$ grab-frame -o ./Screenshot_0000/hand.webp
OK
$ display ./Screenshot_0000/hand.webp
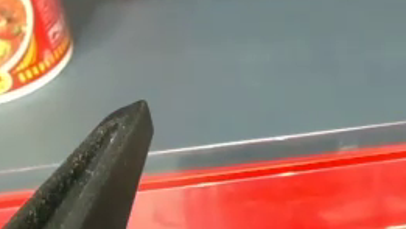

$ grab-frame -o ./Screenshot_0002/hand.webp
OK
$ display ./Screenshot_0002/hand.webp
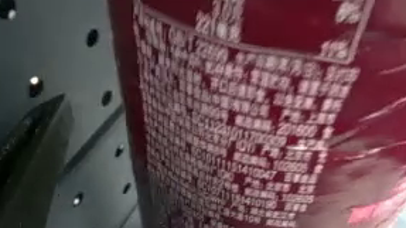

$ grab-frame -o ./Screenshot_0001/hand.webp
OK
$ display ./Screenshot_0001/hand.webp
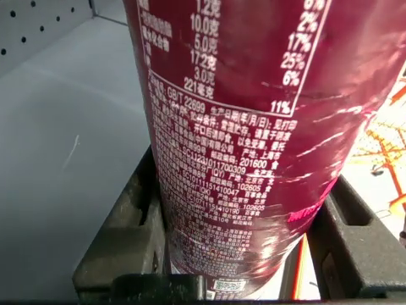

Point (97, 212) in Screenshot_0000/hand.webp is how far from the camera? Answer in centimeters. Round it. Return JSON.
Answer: {"answer_cm": 10}
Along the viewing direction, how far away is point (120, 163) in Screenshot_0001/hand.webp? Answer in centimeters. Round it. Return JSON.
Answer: {"answer_cm": 21}
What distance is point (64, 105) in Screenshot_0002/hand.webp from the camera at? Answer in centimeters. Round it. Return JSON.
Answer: {"answer_cm": 12}
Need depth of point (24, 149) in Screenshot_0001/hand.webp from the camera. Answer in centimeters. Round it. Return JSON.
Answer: {"answer_cm": 20}
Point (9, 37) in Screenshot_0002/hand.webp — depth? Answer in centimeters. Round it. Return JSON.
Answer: {"answer_cm": 11}
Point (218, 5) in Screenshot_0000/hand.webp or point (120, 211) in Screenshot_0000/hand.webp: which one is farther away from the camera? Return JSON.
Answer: {"answer": "point (218, 5) in Screenshot_0000/hand.webp"}
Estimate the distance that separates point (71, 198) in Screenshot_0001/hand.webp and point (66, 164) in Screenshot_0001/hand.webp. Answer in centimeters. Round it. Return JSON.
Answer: {"answer_cm": 3}
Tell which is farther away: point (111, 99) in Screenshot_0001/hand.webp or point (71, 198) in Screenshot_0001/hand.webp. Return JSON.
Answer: {"answer": "point (111, 99) in Screenshot_0001/hand.webp"}
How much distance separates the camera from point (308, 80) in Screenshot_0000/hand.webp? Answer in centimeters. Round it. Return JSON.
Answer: {"answer_cm": 23}
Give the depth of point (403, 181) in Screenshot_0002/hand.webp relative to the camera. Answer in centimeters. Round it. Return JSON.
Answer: {"answer_cm": 7}
